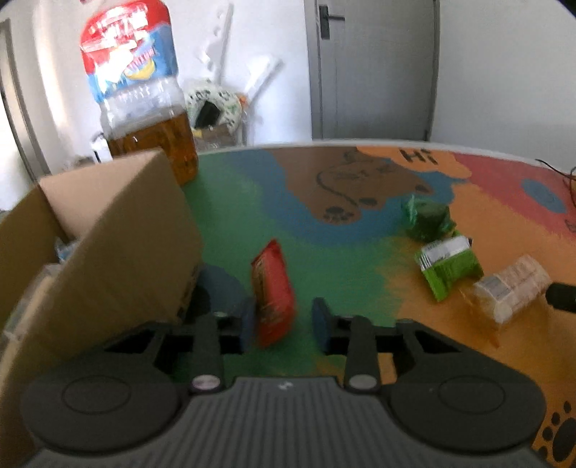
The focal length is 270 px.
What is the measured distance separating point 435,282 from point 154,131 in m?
0.308

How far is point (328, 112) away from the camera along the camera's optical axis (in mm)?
1616

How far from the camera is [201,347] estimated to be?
0.076 m

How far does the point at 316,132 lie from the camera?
1.723m

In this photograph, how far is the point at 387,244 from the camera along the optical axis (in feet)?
0.694

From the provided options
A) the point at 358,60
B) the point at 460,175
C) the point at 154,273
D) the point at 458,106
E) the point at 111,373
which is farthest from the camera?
the point at 358,60

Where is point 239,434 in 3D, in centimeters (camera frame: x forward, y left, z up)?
(4.2, 0.9, -3.8)

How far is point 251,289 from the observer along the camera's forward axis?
190 millimetres

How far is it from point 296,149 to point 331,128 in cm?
151.2

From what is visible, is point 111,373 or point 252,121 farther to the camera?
point 252,121

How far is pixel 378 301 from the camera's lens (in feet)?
0.566

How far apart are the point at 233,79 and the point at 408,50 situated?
3.778 ft

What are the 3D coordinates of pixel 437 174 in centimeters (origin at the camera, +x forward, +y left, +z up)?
(29.4, -19.5, 8.4)

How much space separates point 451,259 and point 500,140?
1237mm

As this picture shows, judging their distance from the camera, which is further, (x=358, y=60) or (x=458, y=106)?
(x=358, y=60)

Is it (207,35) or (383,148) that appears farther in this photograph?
(207,35)

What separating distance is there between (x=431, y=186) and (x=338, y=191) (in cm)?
11.5

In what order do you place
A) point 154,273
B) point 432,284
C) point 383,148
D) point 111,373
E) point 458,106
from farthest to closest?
1. point 458,106
2. point 383,148
3. point 432,284
4. point 154,273
5. point 111,373

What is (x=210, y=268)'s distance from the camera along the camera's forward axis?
20.8 centimetres

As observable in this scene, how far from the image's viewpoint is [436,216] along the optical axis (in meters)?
0.188

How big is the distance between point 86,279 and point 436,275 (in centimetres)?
20.2

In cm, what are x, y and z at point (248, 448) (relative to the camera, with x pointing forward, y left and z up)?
(3.9, 0.7, -3.9)

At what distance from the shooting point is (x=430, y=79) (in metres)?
1.360
